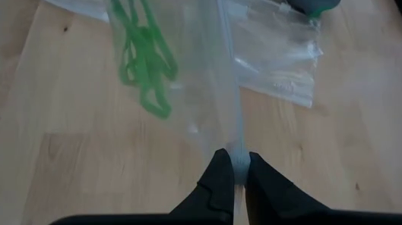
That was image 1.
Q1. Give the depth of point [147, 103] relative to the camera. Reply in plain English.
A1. Looks like 26.6 cm.

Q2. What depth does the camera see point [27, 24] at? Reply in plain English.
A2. It's about 29.6 cm away.

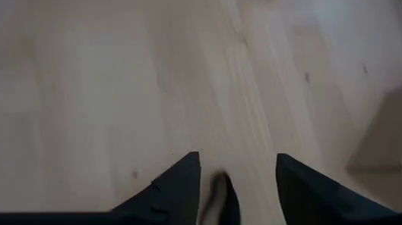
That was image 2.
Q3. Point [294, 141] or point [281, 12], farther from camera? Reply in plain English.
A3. Point [281, 12] is further.

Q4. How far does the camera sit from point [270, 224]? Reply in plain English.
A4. Around 19.0 cm.

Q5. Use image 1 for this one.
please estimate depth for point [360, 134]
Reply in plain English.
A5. It's 27.4 cm away.

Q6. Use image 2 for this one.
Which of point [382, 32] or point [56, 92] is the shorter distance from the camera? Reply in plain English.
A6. Point [56, 92] is closer.

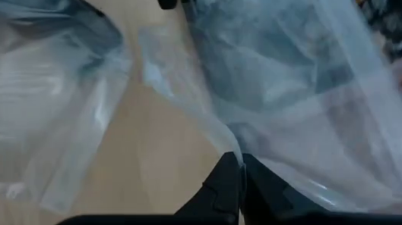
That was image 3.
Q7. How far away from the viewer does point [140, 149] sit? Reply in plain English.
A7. About 25.7 cm.

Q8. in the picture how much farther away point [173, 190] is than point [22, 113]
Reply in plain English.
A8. Close to 6.1 cm.

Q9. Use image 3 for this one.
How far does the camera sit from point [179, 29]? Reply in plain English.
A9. 36.5 cm from the camera.

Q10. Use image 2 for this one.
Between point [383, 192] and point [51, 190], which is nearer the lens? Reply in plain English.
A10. Looks like point [51, 190].

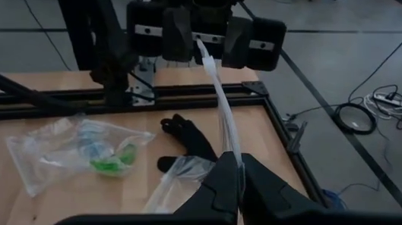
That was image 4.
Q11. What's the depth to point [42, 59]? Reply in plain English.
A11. It's roughly 208.7 cm from the lens.

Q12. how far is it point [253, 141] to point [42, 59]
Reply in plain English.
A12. The distance is about 214.5 cm.

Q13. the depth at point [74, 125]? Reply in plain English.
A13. I'd estimate 54.9 cm.

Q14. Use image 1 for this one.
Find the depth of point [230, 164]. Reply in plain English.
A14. Its depth is about 9.1 cm.

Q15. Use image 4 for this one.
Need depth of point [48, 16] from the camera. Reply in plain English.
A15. It's 265.4 cm away.

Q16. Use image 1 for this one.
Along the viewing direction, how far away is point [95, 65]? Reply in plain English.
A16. The depth is 28.1 cm.

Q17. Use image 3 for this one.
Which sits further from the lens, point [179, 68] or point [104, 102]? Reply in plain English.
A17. Point [179, 68].

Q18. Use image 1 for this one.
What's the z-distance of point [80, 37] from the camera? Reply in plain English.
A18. Around 29.5 cm.

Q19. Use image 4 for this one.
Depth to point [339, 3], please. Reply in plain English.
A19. It's about 358.4 cm away.

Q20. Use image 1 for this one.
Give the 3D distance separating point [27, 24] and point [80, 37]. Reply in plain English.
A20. About 6.2 cm apart.

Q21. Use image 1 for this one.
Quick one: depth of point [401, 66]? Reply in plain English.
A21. Around 32.8 cm.

